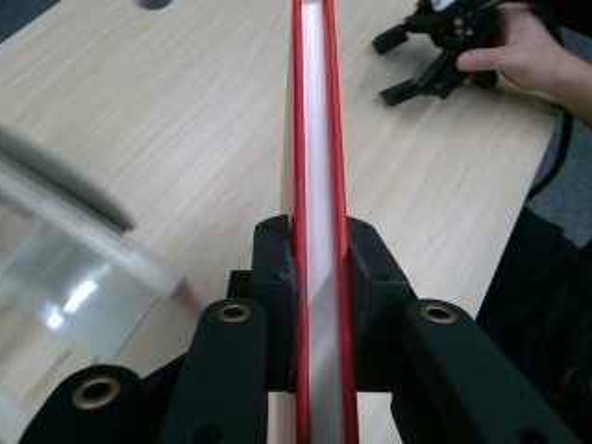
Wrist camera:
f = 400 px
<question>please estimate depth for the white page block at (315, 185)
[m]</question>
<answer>0.096 m</answer>
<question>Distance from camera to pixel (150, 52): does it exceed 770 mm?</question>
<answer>no</answer>
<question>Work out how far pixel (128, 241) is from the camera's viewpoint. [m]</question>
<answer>0.243 m</answer>
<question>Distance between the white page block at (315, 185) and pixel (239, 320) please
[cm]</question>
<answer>4.0 cm</answer>
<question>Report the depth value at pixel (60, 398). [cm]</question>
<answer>5.4 cm</answer>
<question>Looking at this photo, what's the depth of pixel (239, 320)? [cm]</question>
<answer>6.9 cm</answer>
